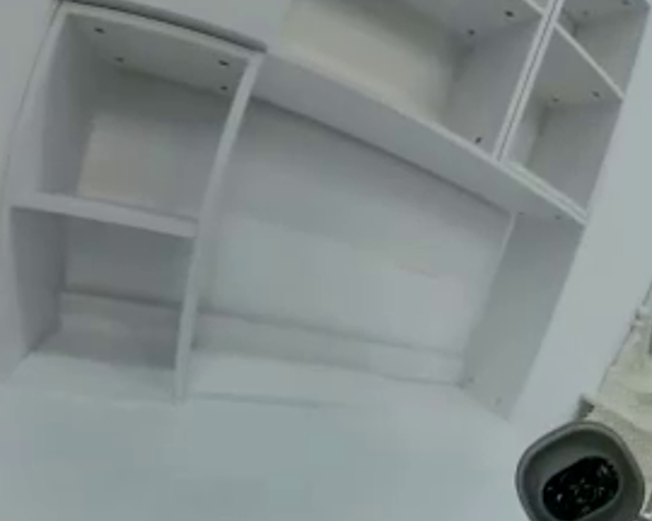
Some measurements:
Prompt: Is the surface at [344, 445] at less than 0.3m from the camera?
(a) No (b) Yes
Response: (a)

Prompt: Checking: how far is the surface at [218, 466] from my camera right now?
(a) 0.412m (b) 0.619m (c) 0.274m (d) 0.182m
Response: (a)

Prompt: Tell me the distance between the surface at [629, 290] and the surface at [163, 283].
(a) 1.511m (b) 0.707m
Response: (a)

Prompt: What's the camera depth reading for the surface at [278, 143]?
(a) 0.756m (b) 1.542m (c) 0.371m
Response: (a)

